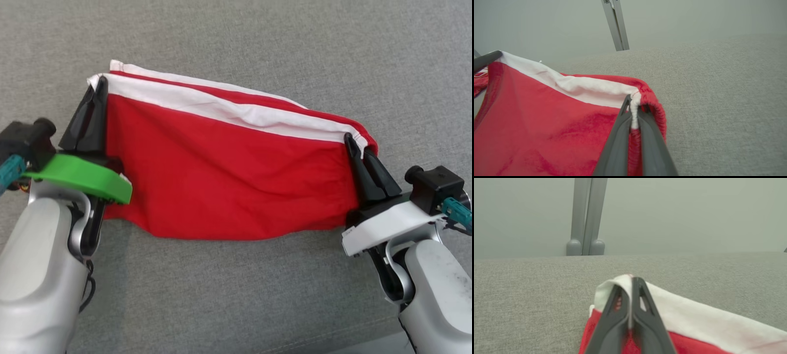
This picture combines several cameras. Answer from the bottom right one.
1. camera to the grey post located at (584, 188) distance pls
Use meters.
roughly 0.511 m
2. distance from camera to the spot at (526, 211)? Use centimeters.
roughly 48.6 cm
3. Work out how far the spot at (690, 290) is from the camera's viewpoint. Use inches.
roughly 10.4 in
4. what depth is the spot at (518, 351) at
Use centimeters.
roughly 14.8 cm
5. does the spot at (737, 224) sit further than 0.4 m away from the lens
yes
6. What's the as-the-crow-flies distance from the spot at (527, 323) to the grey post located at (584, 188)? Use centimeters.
roughly 41.4 cm
